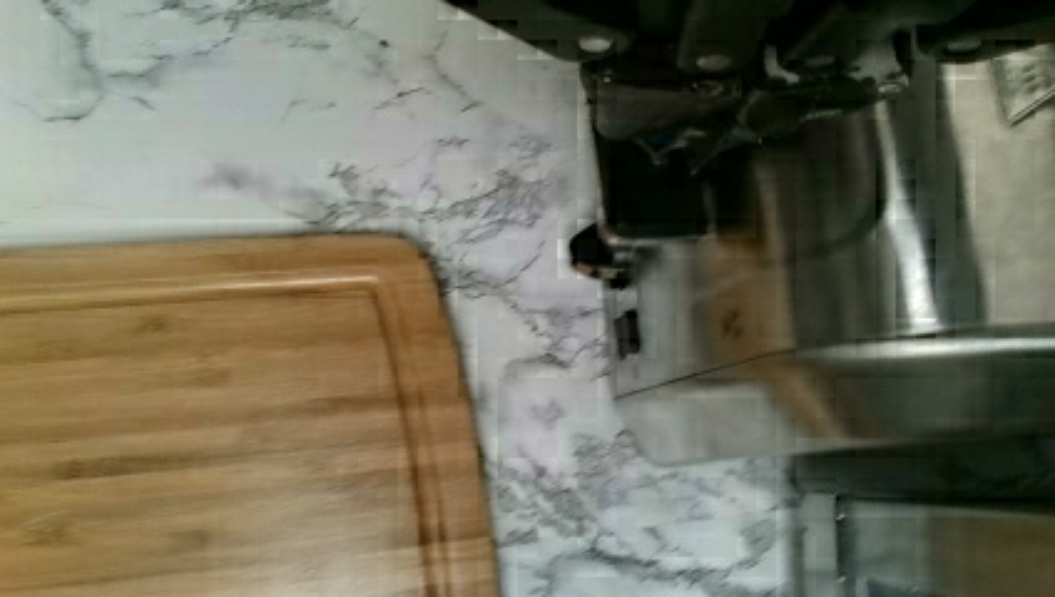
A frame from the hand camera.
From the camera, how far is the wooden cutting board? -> 290 mm
